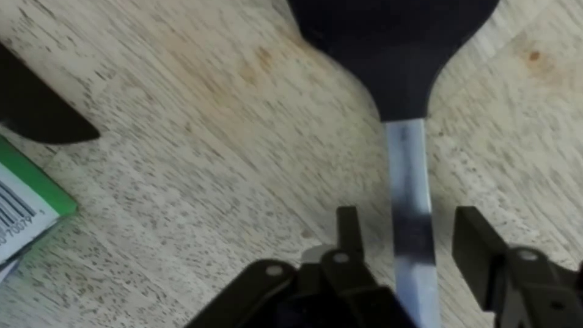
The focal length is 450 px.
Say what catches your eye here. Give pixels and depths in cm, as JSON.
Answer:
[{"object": "black spatula", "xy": [401, 29], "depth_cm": 14.1}]

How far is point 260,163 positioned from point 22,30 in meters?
0.093

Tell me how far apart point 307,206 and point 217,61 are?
0.206 ft

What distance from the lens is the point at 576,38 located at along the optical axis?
0.142 meters

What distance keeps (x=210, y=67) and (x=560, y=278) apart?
0.128 metres

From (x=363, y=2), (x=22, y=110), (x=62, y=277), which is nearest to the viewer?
(x=363, y=2)

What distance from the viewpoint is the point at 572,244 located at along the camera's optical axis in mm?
164

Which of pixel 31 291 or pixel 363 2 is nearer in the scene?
pixel 363 2

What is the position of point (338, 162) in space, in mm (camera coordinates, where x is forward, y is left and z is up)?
(168, -18, 0)

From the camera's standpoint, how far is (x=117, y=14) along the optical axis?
15.8 centimetres

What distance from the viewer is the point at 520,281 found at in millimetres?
103

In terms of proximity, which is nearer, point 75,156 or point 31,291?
point 75,156

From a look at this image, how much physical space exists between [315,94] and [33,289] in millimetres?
149

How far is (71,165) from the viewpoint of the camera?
17.9 cm

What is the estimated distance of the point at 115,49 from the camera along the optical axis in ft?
0.533

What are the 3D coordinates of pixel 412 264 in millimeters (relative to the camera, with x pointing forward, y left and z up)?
(152, -42, -35)

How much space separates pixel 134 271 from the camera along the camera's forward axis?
19.3 centimetres

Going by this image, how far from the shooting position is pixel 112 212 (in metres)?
0.185
